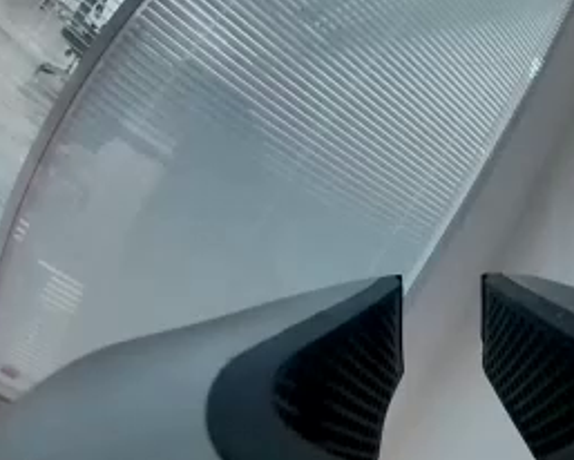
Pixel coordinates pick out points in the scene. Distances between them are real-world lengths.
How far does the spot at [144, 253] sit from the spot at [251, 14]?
582 mm
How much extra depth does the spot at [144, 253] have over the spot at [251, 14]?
205 mm
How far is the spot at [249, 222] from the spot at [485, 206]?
692 mm
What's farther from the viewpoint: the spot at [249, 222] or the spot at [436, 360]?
the spot at [436, 360]
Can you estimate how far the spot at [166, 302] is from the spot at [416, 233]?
675 mm
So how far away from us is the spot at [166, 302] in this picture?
919 mm
